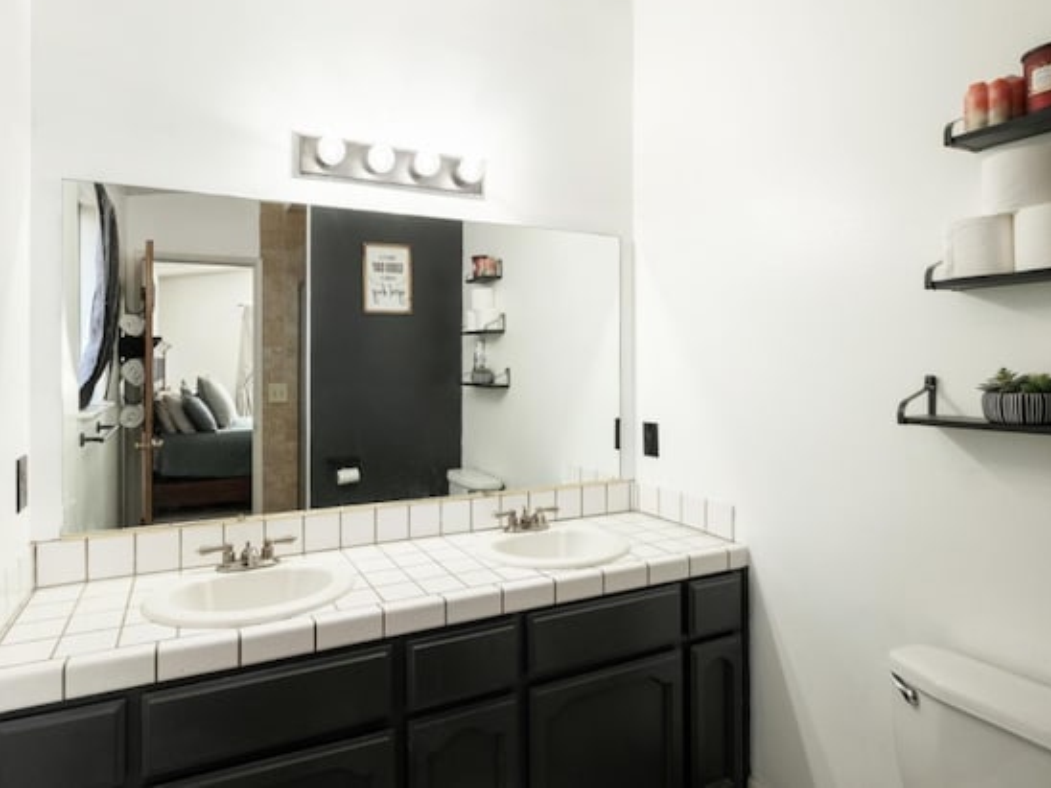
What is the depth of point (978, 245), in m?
1.21
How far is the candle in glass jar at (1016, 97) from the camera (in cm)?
119.3
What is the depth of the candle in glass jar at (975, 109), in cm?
124.2
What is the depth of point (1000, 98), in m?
1.21
